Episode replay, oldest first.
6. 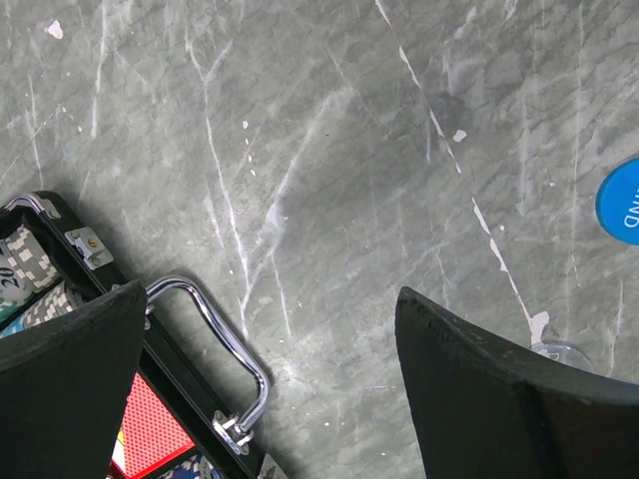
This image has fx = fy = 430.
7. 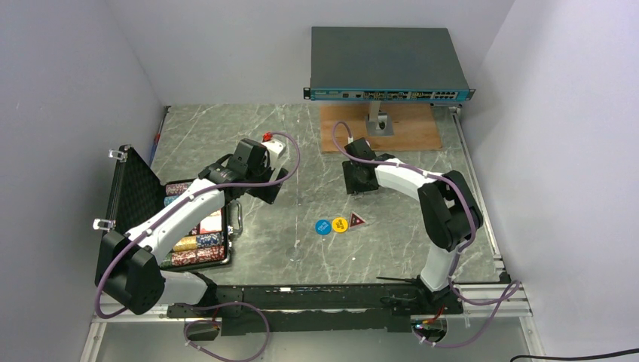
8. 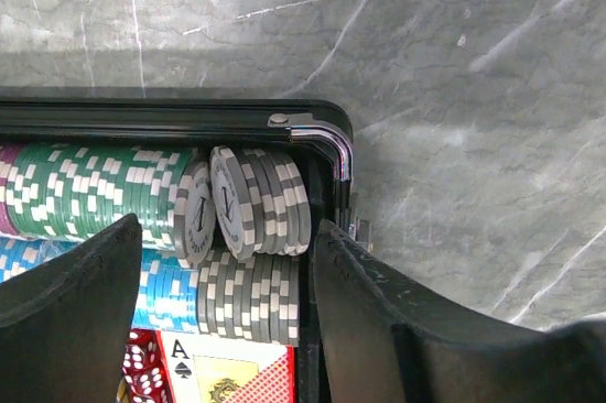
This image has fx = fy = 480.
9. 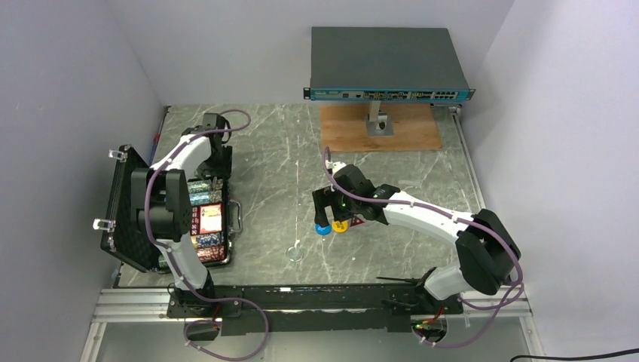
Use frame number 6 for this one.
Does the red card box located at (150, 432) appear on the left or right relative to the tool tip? left
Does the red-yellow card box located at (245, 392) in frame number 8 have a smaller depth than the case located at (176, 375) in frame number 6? yes
